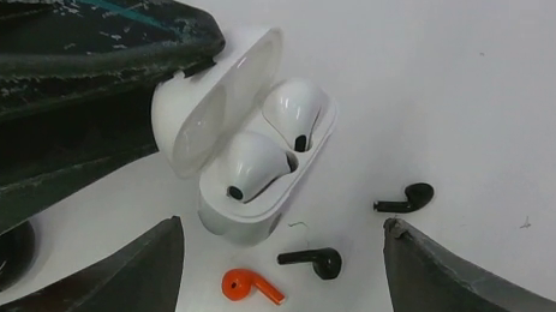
Operator: Suppose the black earbud at <418, 193> and the white earbud at <293, 107> were aligned directly in front of the lens, one behind the other. Which would hide the other, the white earbud at <293, 107> or the black earbud at <418, 193>?
Robot: the white earbud
Operator: Would the white earbud at <293, 107> need a longer hook than the black earbud at <418, 193> to pull it in to the camera?
Robot: no
Operator: Suppose the robot spins its wrist half a turn around the camera's viewing axis. Would the black earbud at <418, 193> then appear left or right of the white earbud at <293, 107>?
Robot: left
Operator: Loading items starting from the right side of the image, is the black earbud at <418, 193> loaded after or before the white earbud at <293, 107>?
Robot: before
